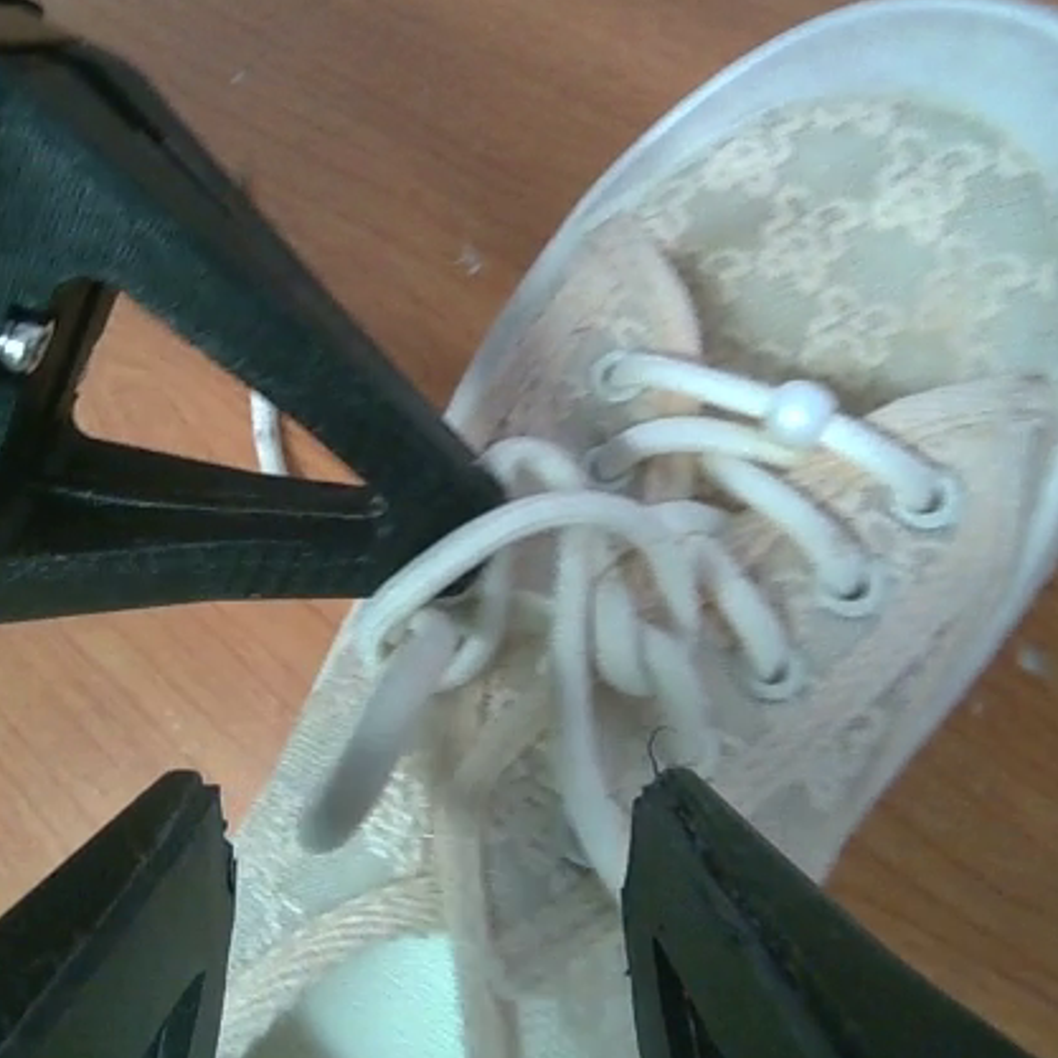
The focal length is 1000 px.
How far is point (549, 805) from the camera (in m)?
0.124
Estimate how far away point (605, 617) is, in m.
0.131
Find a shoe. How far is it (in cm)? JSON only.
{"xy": [805, 397], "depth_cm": 13.4}
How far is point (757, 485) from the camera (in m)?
0.139
